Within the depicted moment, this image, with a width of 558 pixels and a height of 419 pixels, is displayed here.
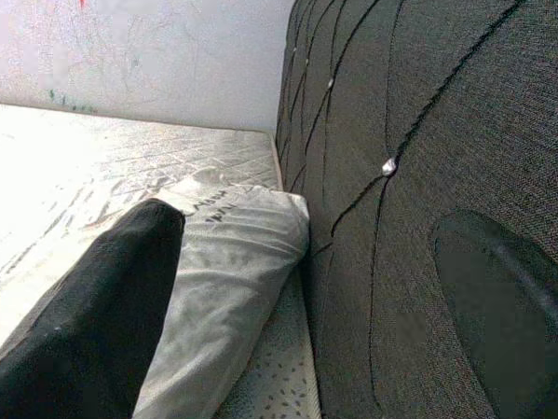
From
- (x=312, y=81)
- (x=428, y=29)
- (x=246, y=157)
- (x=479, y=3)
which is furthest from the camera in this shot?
(x=246, y=157)

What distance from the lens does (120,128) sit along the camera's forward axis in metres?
1.28

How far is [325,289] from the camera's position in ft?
1.71

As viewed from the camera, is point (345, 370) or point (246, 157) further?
point (246, 157)

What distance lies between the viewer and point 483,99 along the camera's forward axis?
8.45 inches

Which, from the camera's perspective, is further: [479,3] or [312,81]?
[312,81]

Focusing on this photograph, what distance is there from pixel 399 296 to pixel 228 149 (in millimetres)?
996

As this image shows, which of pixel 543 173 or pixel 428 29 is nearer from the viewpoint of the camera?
pixel 543 173

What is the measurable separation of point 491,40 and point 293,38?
3.050ft

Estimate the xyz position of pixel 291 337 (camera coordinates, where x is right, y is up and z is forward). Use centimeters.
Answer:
(1.8, -19.3, 57.6)

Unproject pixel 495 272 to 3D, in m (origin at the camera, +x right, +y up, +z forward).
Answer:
(0.043, -0.013, 0.076)

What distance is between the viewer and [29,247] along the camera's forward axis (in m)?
0.71

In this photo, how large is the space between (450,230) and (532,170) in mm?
109

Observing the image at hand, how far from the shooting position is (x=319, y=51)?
0.70m

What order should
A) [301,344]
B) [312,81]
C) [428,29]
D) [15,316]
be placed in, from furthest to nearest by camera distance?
[312,81]
[301,344]
[15,316]
[428,29]

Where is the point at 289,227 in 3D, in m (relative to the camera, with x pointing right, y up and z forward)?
(0.017, -0.030, 0.631)

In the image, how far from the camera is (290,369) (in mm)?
530

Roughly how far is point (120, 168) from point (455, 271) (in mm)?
1049

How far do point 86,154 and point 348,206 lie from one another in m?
0.90

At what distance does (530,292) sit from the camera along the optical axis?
0.217 feet

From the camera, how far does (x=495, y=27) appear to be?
210 millimetres

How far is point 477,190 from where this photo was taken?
0.21 metres

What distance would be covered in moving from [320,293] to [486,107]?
37.8cm
